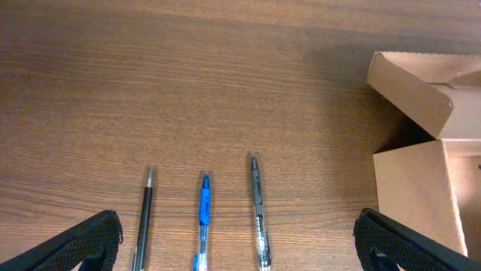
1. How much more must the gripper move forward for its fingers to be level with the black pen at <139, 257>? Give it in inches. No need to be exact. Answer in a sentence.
The along-axis distance from the fingertips to the black pen at <139, 257> works out to 4 in.
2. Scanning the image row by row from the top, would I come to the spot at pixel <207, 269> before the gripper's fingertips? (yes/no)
No.
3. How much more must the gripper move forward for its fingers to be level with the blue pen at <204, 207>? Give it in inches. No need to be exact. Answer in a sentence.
The along-axis distance from the fingertips to the blue pen at <204, 207> works out to 6 in.
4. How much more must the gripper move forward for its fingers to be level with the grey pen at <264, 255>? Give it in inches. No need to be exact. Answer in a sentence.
The along-axis distance from the fingertips to the grey pen at <264, 255> works out to 5 in.
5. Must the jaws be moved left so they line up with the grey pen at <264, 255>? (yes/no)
No
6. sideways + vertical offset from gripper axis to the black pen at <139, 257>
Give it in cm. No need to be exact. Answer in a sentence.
The alignment correction needed for the black pen at <139, 257> in the gripper's own frame is 11 cm to the left and 16 cm down.
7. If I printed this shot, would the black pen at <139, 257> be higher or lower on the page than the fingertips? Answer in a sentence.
The black pen at <139, 257> is lower in the shot.
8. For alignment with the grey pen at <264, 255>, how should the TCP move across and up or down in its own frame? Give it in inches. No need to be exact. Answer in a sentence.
The alignment correction needed for the grey pen at <264, 255> in the end effector's frame is 1 in to the right and 7 in down.
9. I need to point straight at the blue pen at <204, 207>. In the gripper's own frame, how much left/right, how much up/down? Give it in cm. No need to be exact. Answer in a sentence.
To center the blue pen at <204, 207> on the tool axis, the gripper moves 4 cm to the left and 12 cm down.
